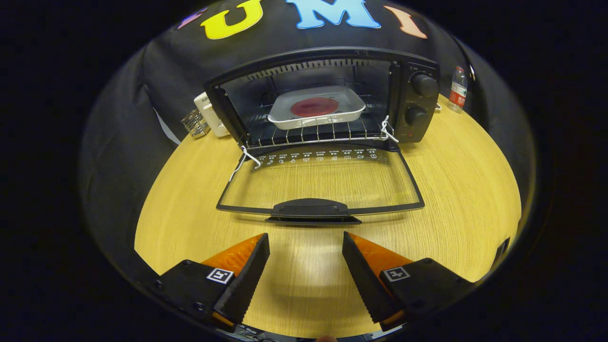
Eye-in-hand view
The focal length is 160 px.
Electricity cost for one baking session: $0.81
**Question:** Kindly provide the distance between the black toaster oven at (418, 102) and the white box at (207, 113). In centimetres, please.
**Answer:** 42.3 centimetres

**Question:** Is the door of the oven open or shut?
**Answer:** open

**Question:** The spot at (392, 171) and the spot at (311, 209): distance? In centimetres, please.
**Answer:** 14.1 centimetres

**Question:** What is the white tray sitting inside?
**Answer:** a black toaster oven

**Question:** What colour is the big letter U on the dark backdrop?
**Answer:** yellow

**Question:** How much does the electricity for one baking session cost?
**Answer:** $0.81

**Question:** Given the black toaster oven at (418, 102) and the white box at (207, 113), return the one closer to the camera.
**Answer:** the black toaster oven

